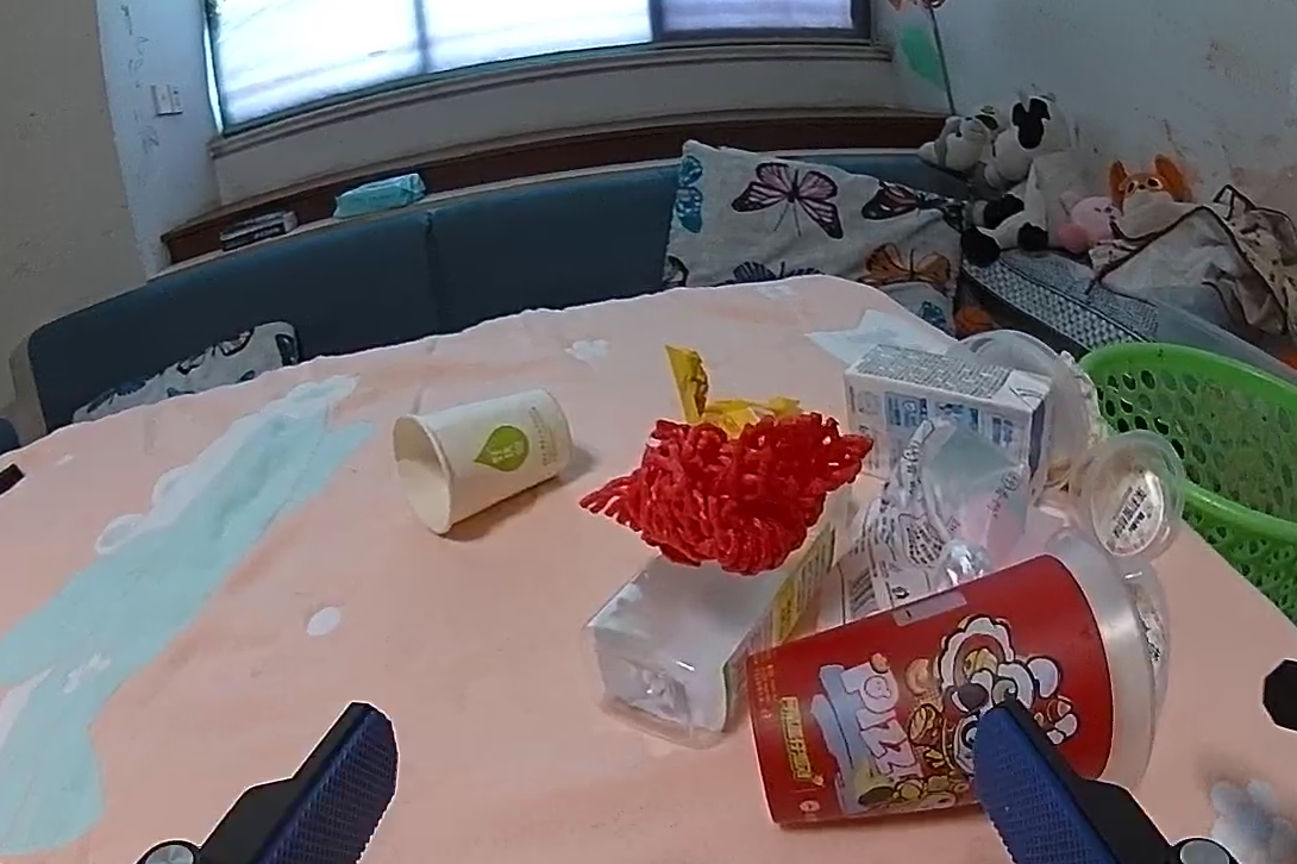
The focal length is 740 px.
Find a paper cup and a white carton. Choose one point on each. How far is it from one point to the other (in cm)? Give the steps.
Paper cup: at (467, 461), depth: about 35.7 cm
White carton: at (896, 386), depth: about 35.9 cm
Offset across the image: about 22.0 cm
Depth offset = 35.9 - 35.7 = 0.2 cm
Distance = sqrt(offset across the image^2 + depth offset^2) = sqrt(22.0^2 + 0.2^2) = 22.0 cm
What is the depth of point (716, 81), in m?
1.880
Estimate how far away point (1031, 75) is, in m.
1.302
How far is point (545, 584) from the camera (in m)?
0.344
